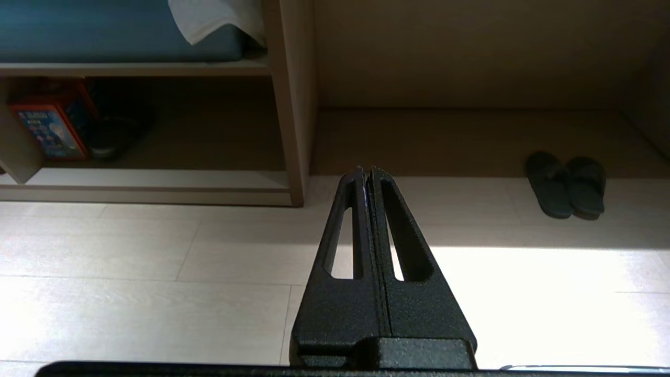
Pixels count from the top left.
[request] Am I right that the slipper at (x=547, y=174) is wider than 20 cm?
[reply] No
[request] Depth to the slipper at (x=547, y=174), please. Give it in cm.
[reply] ~103 cm
